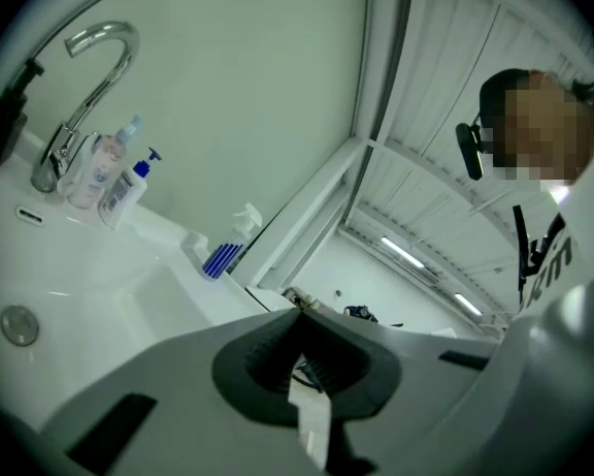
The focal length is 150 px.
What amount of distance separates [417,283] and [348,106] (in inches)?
175.93

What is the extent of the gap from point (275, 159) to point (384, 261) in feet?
13.627

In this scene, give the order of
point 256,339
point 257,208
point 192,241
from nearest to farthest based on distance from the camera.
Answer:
point 256,339, point 192,241, point 257,208

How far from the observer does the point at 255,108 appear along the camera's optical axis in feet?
1.848

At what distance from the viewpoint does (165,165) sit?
43.1 centimetres

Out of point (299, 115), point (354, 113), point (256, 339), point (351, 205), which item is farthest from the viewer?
point (351, 205)

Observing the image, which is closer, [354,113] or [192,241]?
[192,241]

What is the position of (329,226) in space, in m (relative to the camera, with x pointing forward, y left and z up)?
(3.315, -0.703, 0.245)

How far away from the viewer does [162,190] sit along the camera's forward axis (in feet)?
1.561

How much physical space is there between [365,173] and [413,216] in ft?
4.032

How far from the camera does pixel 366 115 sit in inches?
50.59

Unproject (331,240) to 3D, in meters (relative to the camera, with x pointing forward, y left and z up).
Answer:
(4.396, -0.990, -0.063)

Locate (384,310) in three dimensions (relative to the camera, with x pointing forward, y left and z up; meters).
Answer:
(3.767, -2.393, -2.024)

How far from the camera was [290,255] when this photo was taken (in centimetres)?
239.0

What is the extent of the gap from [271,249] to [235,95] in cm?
113.7

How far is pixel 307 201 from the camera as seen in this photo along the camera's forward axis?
1.458m

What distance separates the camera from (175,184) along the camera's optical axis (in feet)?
1.679

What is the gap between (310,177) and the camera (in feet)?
4.891

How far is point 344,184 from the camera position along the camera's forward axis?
2.607 metres

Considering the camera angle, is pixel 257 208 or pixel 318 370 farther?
pixel 257 208

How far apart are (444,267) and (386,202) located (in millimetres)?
1984

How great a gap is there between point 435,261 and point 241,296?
12.416 feet

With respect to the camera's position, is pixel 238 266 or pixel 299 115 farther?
pixel 238 266
